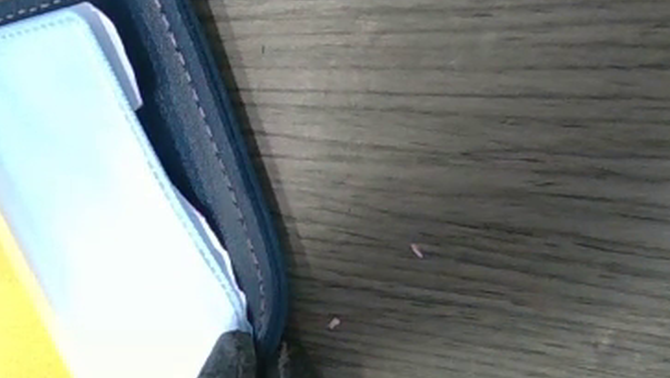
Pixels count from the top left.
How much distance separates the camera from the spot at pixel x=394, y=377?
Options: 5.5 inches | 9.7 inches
5.5 inches
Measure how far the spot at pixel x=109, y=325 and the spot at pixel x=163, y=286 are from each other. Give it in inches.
0.7 inches
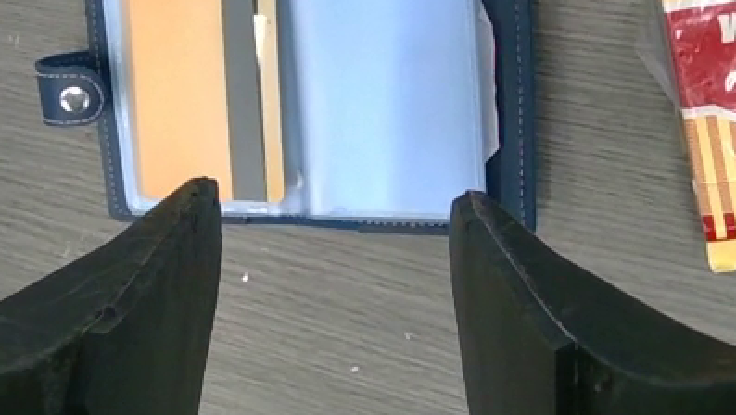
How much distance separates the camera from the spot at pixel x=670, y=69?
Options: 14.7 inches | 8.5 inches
8.5 inches
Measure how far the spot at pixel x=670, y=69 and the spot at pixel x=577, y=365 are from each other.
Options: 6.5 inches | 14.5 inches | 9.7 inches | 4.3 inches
6.5 inches
